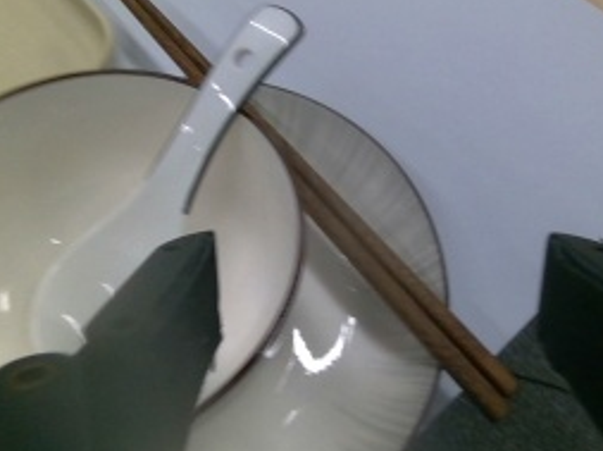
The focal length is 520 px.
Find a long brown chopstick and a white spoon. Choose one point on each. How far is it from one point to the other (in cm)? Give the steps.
Long brown chopstick: pixel (468, 361), depth: about 16.4 cm
White spoon: pixel (103, 256), depth: about 17.0 cm
Offset across the image: about 12.3 cm
Depth offset = 17.0 - 16.4 = 0.6 cm
Distance = sqrt(offset across the image^2 + depth offset^2) = sqrt(12.3^2 + 0.6^2) = 12.3 cm
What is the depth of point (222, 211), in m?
0.170
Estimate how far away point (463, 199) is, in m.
0.237
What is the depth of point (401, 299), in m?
0.174
